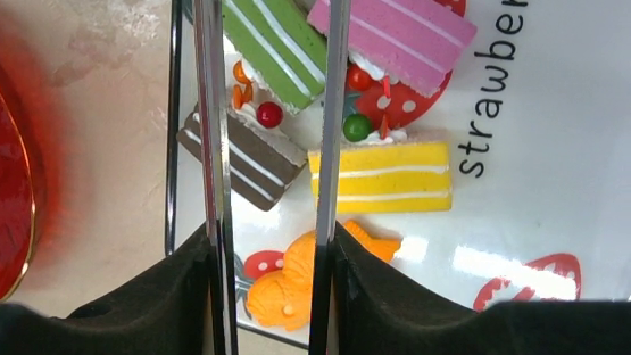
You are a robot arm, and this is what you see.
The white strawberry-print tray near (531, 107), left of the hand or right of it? Right.
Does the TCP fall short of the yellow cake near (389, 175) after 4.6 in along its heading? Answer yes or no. No.
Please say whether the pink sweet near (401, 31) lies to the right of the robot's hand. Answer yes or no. Yes.
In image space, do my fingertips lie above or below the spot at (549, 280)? Above.
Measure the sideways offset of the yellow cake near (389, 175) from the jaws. Right: 2.1 in.
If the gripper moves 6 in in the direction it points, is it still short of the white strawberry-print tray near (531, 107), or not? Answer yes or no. No.
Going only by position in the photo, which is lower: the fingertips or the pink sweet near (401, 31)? The fingertips.
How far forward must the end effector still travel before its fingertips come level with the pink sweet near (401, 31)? 3.3 in.
